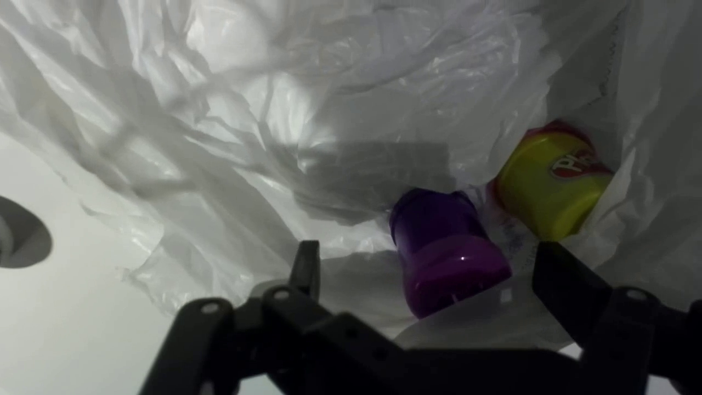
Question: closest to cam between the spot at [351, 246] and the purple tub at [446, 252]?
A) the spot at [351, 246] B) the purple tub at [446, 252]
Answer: B

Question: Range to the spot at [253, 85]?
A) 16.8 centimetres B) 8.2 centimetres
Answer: A

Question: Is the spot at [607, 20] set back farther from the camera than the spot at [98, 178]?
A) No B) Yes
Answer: A

